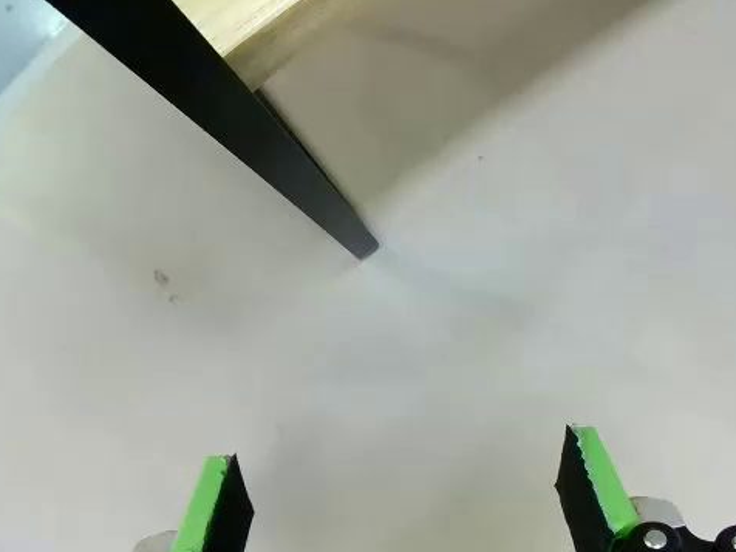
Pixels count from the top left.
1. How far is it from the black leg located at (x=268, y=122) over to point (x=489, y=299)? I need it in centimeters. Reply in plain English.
Between the black leg located at (x=268, y=122) and point (x=489, y=299), the distance is 12.3 cm.
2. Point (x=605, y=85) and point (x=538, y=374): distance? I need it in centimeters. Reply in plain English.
The segment joining point (x=605, y=85) and point (x=538, y=374) has a length of 12.8 cm.
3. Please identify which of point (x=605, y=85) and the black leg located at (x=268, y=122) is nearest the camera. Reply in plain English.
Comparing point (x=605, y=85) and the black leg located at (x=268, y=122), the smaller distance from the camera belongs to the black leg located at (x=268, y=122).
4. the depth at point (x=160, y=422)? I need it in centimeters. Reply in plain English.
The estimated depth of point (x=160, y=422) from the camera is 23.3 cm.
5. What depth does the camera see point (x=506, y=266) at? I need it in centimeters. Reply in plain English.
The distance between the camera and point (x=506, y=266) comes out to 21.7 cm.
